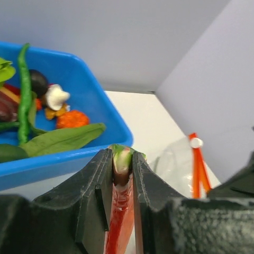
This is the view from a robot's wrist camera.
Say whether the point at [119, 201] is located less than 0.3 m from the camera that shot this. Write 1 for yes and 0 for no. 1
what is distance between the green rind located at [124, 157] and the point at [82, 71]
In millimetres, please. It comes to 506 mm.
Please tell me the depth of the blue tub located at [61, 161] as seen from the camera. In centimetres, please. About 36.8 cm from the camera.
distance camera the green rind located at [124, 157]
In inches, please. It's roughly 5.3 in from the lens.
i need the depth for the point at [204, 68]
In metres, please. The camera is 0.900 m from the point at [204, 68].
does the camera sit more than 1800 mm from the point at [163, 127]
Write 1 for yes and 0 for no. 0
